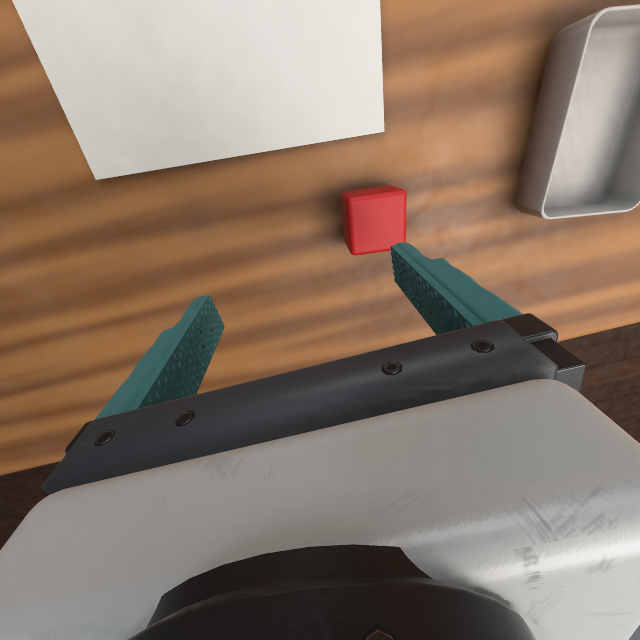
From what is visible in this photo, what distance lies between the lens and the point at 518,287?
0.985 feet

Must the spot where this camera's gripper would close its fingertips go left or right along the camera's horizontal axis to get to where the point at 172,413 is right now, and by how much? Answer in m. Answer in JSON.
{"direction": "left", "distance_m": 0.027}

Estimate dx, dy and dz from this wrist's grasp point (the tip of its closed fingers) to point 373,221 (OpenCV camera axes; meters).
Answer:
(0.050, -0.053, 0.037)

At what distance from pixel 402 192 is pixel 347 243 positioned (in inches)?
2.17

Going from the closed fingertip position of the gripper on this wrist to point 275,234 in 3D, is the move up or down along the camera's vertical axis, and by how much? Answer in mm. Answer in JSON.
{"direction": "up", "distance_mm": 54}

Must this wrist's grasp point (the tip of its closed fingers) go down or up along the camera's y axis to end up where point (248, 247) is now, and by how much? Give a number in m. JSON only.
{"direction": "up", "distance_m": 0.044}

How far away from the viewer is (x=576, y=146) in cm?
24.0

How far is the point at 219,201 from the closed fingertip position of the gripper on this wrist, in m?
0.120

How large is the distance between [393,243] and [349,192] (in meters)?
0.053

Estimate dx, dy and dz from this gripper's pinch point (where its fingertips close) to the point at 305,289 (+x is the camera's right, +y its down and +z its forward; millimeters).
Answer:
(-4, -9, 101)

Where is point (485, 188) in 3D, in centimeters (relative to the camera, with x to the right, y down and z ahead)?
(13.9, -11.0, 25.2)

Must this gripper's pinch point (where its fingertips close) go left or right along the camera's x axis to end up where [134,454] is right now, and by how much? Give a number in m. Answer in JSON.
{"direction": "left", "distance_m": 0.031}

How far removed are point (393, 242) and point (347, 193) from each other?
0.169 ft

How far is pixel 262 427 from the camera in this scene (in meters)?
0.063

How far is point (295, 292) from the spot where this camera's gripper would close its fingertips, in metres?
0.103

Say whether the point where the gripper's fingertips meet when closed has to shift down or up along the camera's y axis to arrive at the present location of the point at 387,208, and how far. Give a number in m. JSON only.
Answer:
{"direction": "up", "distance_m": 0.061}

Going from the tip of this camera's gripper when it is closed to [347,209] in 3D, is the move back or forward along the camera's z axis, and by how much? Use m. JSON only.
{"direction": "forward", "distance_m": 0.034}

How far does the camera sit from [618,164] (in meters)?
0.244

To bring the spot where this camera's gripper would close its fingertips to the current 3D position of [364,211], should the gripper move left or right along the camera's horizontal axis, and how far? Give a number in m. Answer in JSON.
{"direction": "right", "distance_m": 0.042}

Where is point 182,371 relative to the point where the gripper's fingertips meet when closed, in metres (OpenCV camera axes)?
(-0.050, 0.042, -0.053)
